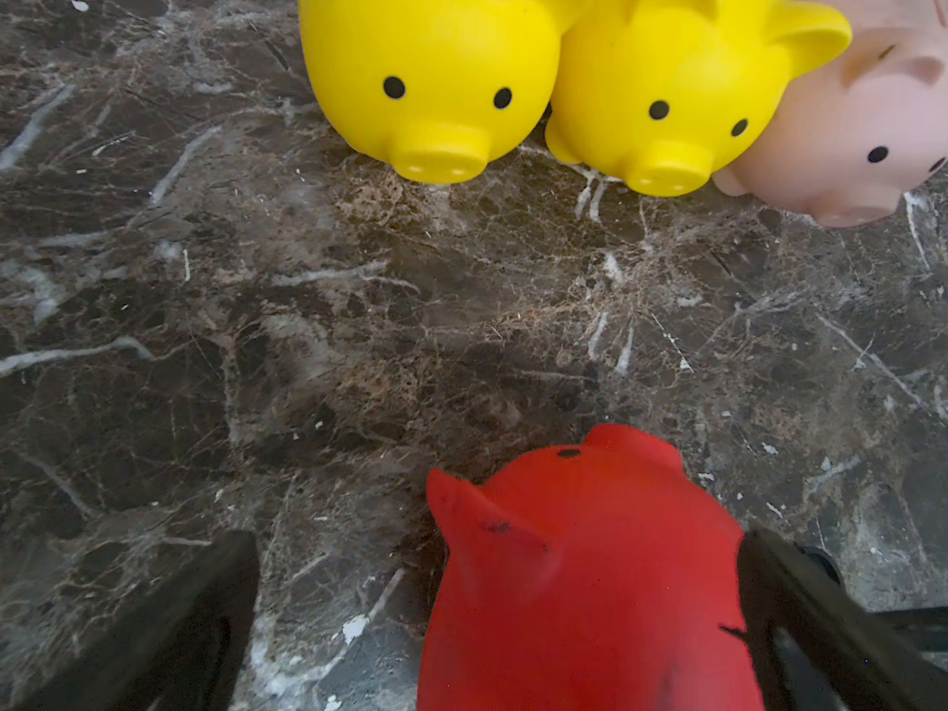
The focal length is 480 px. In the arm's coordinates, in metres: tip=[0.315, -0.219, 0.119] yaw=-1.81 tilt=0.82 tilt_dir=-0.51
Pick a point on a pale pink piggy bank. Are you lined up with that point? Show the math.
Pale pink piggy bank: at (869, 123)
Where the gripper would land if lowered vertically: (420, 504)
Error right in the image ≈ 0.169 m
Error up in the image ≈ 0.141 m
Image right, in the arm's axes = (cos(yaw), sin(yaw)) = (cos(-1.81), sin(-1.81)) = (-0.237, -0.972)
Image up, in the arm's axes = (-sin(yaw), cos(yaw)) = (0.972, -0.237)
Move = error right * image right + error up * image up = 0.169 * (-0.237, -0.972) + 0.141 * (0.972, -0.237) = (0.097, -0.198) m
Target = tip + move = (0.315, -0.219) + (0.097, -0.198) = (0.412, -0.417) m
Length of the move = sqrt(0.097^2 + (-0.198)^2) = 0.220 m
Lined up (within 0.02 m)? 0.220 >= 0.02, so no
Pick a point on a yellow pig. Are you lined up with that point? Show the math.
Yellow pig: at (688, 46)
Where the gripper would land if lowered vertically: (420, 504)
Error right in the image ≈ 0.075 m
Error up in the image ≈ 0.147 m
Image right, in the arm's axes = (cos(yaw), sin(yaw)) = (cos(-1.81), sin(-1.81)) = (-0.237, -0.972)
Image up, in the arm's axes = (-sin(yaw), cos(yaw)) = (0.972, -0.237)
Move = error right * image right + error up * image up = 0.075 * (-0.237, -0.972) + 0.147 * (0.972, -0.237) = (0.125, -0.108) m
Target = tip + move = (0.315, -0.219) + (0.125, -0.108) = (0.440, -0.327) m
Length of the move = sqrt(0.125^2 + (-0.108)^2) = 0.165 m
Lined up (within 0.02 m)? 0.165 >= 0.02, so no
